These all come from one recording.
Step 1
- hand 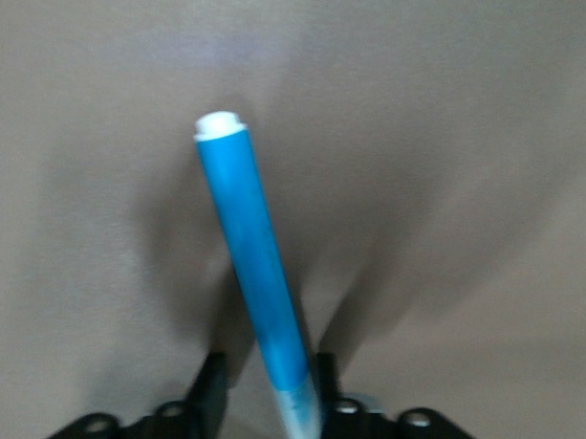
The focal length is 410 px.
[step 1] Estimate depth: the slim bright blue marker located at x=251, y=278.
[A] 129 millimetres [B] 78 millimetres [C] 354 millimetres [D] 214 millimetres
A
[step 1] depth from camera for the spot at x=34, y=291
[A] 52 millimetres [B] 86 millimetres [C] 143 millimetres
C
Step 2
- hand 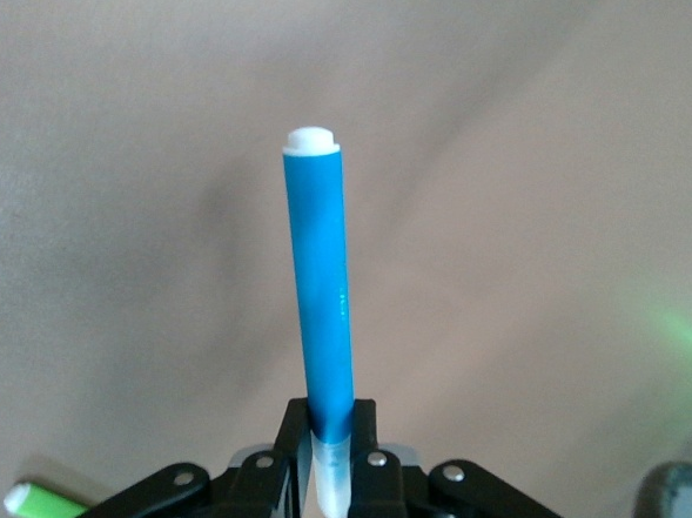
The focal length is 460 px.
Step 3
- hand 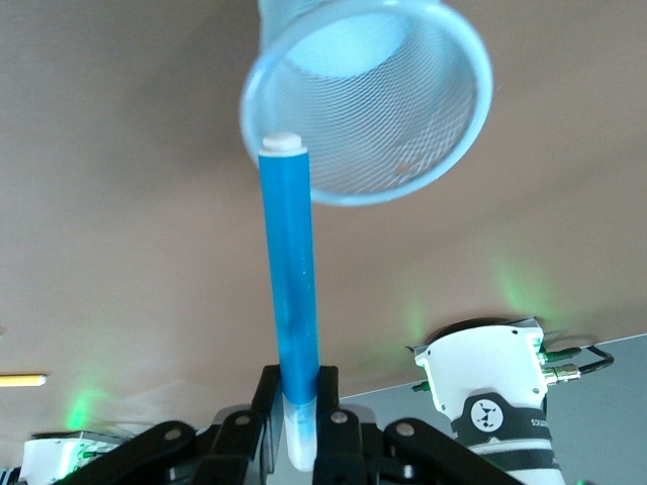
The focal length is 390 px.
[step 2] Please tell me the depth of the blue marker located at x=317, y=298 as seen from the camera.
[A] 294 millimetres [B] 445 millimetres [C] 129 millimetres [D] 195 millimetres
C
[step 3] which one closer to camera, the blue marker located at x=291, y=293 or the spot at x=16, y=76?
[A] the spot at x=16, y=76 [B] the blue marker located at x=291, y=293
B
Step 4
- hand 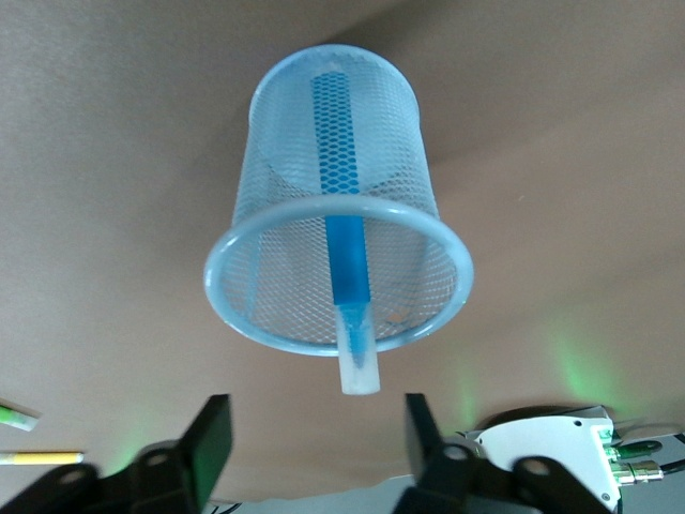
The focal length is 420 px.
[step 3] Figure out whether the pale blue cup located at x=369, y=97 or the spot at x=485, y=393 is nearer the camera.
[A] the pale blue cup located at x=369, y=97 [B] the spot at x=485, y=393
A
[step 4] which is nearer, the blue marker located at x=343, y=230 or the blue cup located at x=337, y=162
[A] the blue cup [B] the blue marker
A
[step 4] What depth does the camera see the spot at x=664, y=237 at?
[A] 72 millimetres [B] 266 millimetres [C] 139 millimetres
B
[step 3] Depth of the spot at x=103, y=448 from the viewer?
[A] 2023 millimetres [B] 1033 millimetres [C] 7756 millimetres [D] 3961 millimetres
B
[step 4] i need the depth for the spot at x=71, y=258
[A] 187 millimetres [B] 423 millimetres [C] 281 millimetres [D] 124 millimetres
C
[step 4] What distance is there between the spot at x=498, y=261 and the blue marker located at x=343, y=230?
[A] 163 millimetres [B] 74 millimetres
A
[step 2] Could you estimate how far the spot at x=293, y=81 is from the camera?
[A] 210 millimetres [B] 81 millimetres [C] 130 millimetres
A
